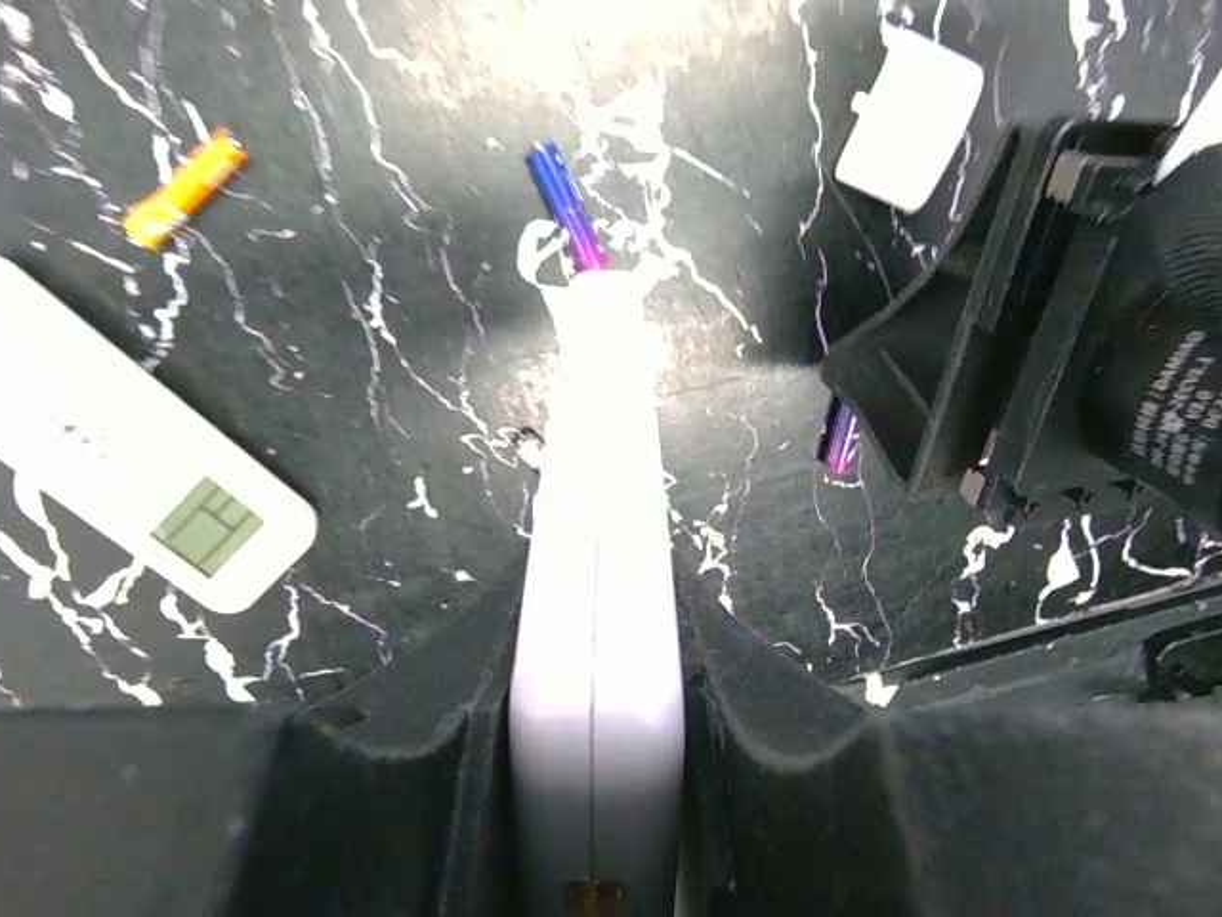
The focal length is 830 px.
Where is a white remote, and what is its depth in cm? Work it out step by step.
Pixel: (25, 383)
Endpoints: (44, 491), (140, 370)
Apparent size = sqrt((140 - 44)**2 + (491 - 370)**2) = 154 px
Actual size ~ 5.0 cm
Distance = focal length * actual size / apparent size = 830 * 5.0 / 154 = 26.9 cm
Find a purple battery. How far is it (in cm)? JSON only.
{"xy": [841, 449], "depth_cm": 31.3}
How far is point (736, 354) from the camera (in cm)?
29.9
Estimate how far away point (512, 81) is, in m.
0.26
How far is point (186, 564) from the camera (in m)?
0.28
